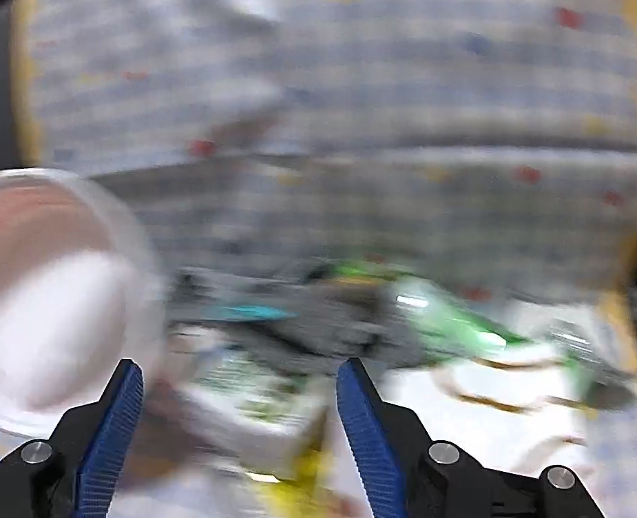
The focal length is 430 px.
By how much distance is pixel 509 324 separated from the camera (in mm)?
343

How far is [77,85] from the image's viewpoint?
0.325m

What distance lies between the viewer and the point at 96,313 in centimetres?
20.0

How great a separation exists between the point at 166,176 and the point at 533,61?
30.7 cm

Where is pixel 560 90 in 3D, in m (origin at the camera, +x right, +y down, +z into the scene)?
(0.178, -0.116, 0.250)

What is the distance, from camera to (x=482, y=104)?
26.3 centimetres

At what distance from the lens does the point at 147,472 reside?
23.7cm

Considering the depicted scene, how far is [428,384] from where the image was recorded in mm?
243

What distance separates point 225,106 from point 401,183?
142 mm

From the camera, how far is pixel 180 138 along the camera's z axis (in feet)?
1.054

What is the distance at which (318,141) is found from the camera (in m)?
0.294

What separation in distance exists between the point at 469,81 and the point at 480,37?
34 mm

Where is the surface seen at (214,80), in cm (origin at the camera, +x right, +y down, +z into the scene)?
(-7.4, -13.6, 29.5)

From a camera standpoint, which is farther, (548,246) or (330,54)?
(548,246)

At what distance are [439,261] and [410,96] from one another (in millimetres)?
130

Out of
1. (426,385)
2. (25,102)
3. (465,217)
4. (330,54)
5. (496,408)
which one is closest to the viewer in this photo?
(496,408)

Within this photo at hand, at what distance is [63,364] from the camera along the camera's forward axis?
0.643 ft

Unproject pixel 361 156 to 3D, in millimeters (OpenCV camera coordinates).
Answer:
(31, -71, 292)

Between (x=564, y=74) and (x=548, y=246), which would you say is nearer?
(x=564, y=74)

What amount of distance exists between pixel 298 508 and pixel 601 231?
0.303 m

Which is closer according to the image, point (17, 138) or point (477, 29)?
point (477, 29)

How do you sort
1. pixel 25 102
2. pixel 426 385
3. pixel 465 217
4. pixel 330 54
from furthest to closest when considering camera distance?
pixel 25 102 → pixel 465 217 → pixel 330 54 → pixel 426 385

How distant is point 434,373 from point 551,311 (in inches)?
6.63
